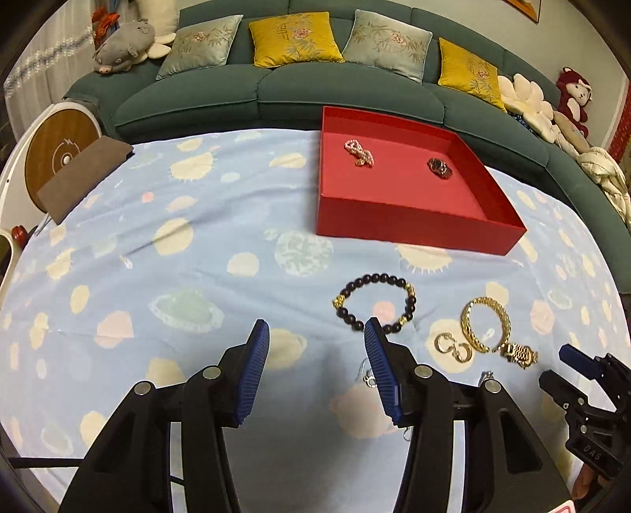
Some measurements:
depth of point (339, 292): 0.200 meters
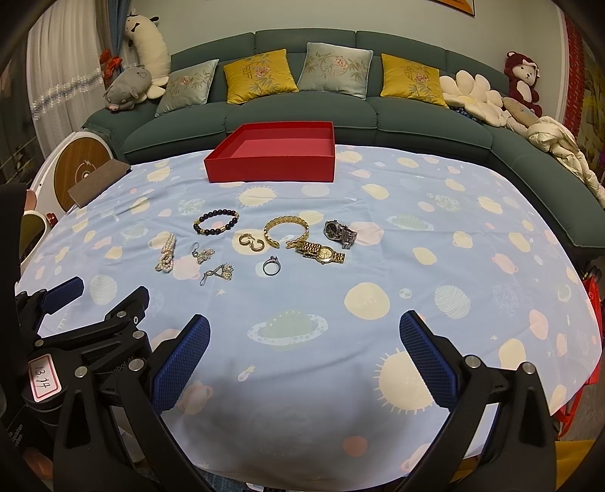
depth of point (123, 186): 0.465 meters
